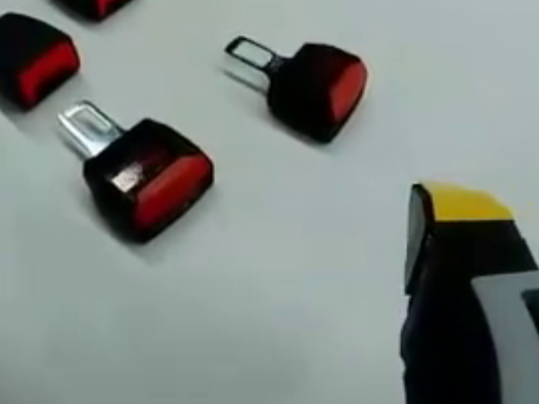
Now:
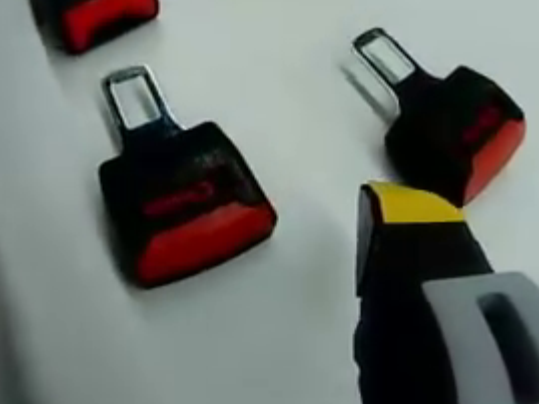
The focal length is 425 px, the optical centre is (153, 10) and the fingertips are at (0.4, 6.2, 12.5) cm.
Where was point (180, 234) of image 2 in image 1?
[153, 190]
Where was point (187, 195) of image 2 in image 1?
[149, 162]
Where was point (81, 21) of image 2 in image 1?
[28, 82]
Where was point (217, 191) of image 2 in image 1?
[167, 153]
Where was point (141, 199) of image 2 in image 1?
[116, 178]
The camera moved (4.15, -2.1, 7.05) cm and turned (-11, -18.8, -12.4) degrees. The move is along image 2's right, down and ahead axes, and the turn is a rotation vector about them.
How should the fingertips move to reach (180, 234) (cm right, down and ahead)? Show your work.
Match in image 1: (153, 190)
Lens distortion: too large to triangulate
Depth by eye ≈ 12.3 cm
Right of the camera ≈ 0.9 cm
Down from the camera ≈ 7.2 cm
Offset = (right, down, depth) - fingertips = (0.9, 7.2, 12.3) - (0.4, 6.2, 12.5) = (0.5, 1.0, -0.2) cm
Between the fingers? maybe
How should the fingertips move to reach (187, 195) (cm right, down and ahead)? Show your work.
Match in image 1: (149, 162)
Lens distortion: large, but it has little effect on this depth
Without the rotation = (149, 162) rotated by (11, 18.8, 12.4) degrees = (265, 90)
Parallax in y = 90 - 195 = -105 px
Pixels from centre = 90 - 10 = 80 px
Depth = (focal length × move down - pixels from centre × move ahead) / parallax = (425 × (-2.1) - 80 × 7.05) / (-105) = (-892.5 - 564) / (-105) = -1456.5 / (-105) = 13.9 cm
Right of the camera ≈ 1.2 cm
Down from the camera ≈ 6.5 cm
Offset = (right, down, depth) - fingertips = (1.2, 6.5, 13.9) - (0.4, 6.2, 12.5) = (0.8, 0.3, 1.4) cm
Between the fingers? maybe
